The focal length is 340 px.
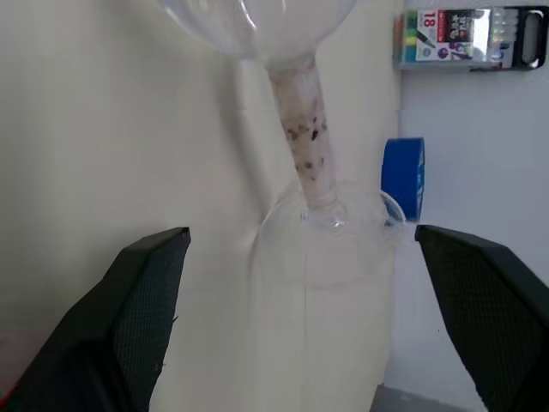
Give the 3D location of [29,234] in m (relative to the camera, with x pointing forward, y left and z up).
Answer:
(0.073, 0.053, -0.006)

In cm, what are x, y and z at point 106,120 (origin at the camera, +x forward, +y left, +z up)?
(8.8, 4.3, 2.3)

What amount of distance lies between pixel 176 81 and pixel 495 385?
0.381ft

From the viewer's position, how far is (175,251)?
0.294 ft

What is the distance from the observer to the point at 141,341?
68 millimetres

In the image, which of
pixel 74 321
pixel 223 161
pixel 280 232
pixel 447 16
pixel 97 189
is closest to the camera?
pixel 74 321

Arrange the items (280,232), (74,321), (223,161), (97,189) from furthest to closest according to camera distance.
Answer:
(280,232)
(223,161)
(97,189)
(74,321)

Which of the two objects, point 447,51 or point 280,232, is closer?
point 280,232

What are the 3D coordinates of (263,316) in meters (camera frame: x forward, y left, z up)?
(0.170, 0.003, -0.055)

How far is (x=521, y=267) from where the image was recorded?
69 millimetres

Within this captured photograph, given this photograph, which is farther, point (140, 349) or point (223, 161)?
point (223, 161)

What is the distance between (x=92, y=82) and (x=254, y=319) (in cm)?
12.2

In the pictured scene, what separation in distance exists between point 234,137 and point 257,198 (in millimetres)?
33

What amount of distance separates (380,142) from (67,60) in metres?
0.39

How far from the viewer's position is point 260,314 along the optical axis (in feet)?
0.55

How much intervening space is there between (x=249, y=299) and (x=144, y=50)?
0.11 m

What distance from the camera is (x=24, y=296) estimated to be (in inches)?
2.85

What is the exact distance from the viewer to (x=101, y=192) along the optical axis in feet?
0.29

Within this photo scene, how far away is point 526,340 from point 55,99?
10.9cm

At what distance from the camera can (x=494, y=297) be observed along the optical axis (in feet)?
0.22

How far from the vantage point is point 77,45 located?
3.18 inches

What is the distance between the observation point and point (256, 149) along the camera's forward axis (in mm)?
156
